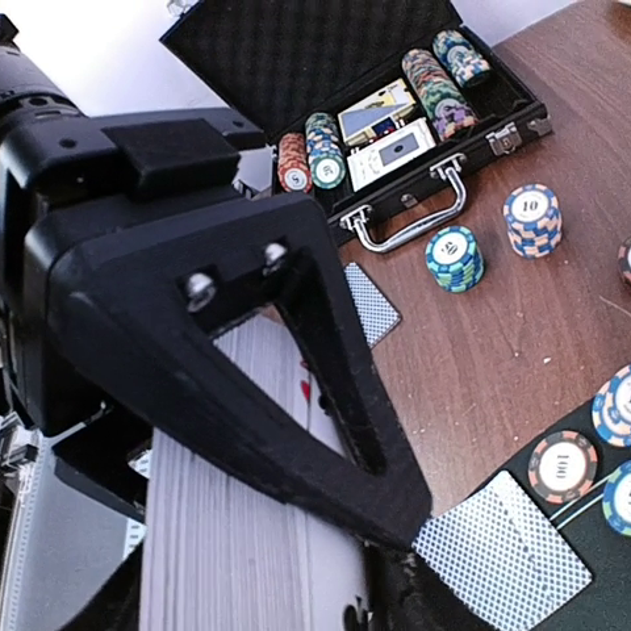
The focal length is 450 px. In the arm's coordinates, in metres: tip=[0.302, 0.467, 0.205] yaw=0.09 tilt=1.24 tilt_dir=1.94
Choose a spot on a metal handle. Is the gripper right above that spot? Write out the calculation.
Metal handle: at (447, 170)
Where the gripper would land: (481, 578)
Error right in the image ≈ 0.073 m (measured in the arm's xy plane; from this camera angle, the point appears left of the landing spot)
Error up in the image ≈ 0.289 m
Image right, in the arm's axes = (cos(yaw), sin(yaw)) = (cos(0.09), sin(0.09)) = (0.996, 0.090)
Image up, in the arm's axes = (-sin(yaw), cos(yaw)) = (-0.090, 0.996)
Move = error right × image right + error up × image up = 0.073 × (0.996, 0.090) + 0.289 × (-0.090, 0.996) = (0.047, 0.294) m
New position = tip + move = (0.302, 0.467) + (0.047, 0.294) = (0.349, 0.761) m
Distance to move = √(0.047² + 0.294²) = 0.298 m
Lined up (within 0.02 m)? 0.298 ≥ 0.02, so no
